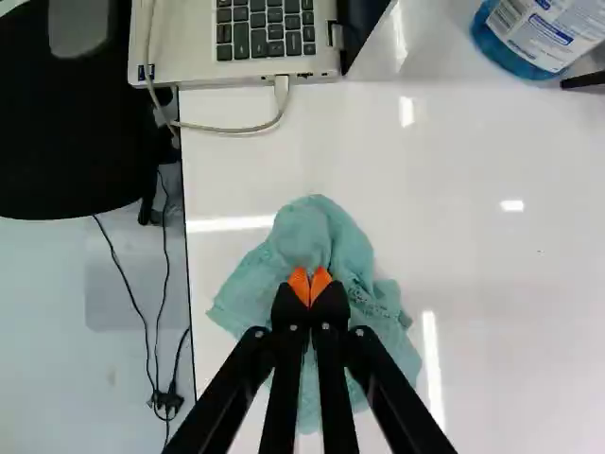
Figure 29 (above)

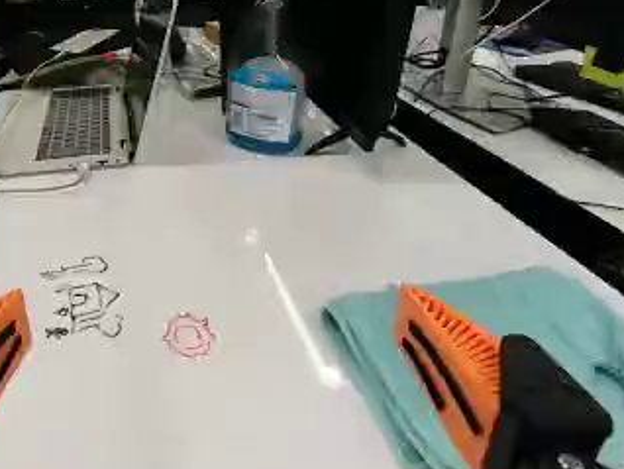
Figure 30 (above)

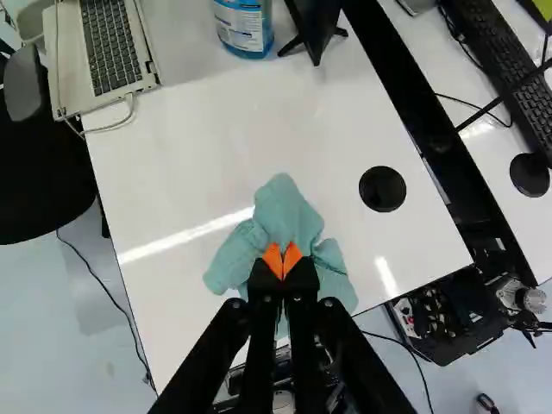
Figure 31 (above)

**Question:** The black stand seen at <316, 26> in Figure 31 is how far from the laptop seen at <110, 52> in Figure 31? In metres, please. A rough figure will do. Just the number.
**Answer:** 0.42

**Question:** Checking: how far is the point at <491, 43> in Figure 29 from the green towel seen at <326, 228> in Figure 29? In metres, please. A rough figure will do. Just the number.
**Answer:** 0.27

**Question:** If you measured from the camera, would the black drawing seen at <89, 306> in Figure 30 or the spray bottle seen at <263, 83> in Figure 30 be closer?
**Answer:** black drawing

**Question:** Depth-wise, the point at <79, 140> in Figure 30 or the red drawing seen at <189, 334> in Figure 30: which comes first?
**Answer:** red drawing seen at <189, 334> in Figure 30

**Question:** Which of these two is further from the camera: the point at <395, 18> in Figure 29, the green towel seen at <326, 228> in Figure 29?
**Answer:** point at <395, 18> in Figure 29

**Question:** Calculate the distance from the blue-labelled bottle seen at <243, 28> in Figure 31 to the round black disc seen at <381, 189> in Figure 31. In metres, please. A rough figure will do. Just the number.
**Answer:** 0.39

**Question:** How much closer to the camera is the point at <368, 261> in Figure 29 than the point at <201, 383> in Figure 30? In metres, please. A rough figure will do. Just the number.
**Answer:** 0.15

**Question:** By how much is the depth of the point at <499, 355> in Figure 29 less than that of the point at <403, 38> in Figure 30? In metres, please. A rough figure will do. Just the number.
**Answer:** 0.34

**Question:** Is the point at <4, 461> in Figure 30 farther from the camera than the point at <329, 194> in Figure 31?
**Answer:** No

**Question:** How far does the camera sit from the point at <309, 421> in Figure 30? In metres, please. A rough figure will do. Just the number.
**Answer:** 0.35

